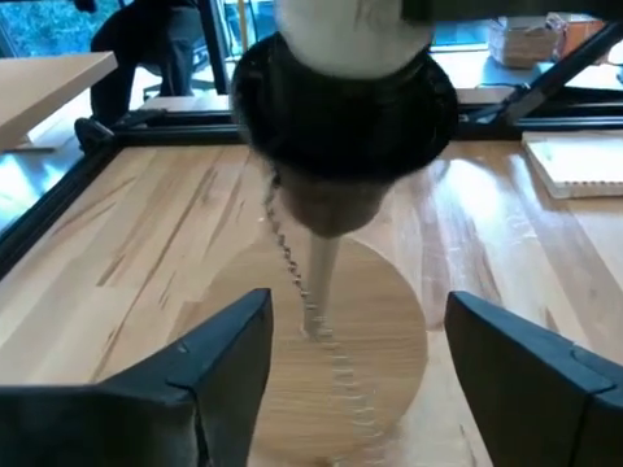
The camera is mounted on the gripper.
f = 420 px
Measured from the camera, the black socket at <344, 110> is 117 mm away.
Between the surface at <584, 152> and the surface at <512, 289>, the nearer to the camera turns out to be the surface at <512, 289>.
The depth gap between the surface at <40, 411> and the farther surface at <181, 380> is 26 mm.
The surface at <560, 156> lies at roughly 456 mm from the camera.
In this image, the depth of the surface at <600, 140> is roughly 478 mm.
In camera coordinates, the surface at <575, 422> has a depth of 59 mm.
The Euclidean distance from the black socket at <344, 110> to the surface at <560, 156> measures 432 mm.
